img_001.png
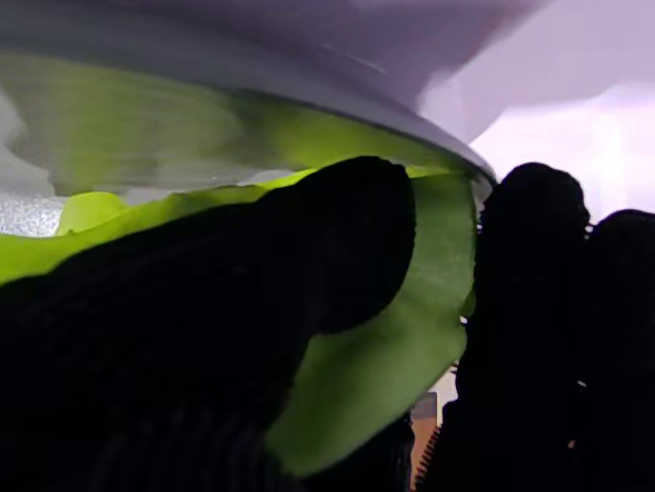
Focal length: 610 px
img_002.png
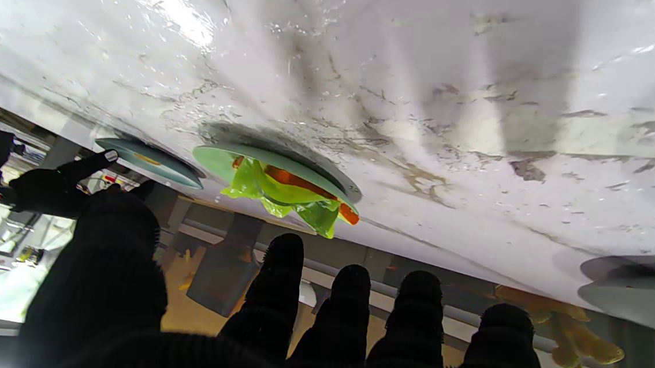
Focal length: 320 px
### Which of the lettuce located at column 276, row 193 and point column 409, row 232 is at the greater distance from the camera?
point column 409, row 232

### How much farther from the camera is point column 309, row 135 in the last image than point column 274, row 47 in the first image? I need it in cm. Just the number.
13.1

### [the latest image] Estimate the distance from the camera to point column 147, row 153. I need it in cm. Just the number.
47.6

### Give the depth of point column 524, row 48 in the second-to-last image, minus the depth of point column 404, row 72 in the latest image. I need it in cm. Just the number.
-3.3

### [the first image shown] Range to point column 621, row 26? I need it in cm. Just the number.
9.0

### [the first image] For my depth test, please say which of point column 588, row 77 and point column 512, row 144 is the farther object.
point column 512, row 144

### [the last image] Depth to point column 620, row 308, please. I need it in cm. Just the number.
26.3

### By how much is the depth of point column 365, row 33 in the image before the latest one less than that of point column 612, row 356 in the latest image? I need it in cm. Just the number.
30.1

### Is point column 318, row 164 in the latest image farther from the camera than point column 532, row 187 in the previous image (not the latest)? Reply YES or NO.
YES.

